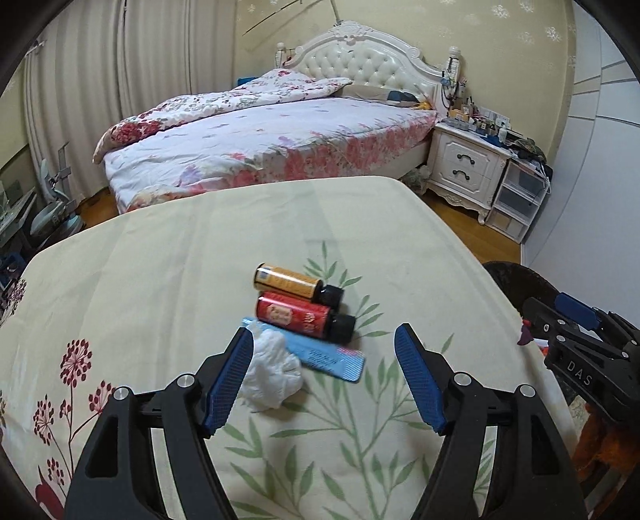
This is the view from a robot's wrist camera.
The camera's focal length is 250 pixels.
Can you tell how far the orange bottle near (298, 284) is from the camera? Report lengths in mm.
About 183 mm.
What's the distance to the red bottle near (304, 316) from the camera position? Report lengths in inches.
About 6.4 in.
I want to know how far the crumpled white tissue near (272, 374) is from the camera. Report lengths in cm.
About 12.4 cm.
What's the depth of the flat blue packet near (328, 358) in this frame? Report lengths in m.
About 0.158 m.
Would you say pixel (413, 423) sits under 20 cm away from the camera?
Yes.
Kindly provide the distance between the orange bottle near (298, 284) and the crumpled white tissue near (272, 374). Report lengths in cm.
About 7.5 cm.
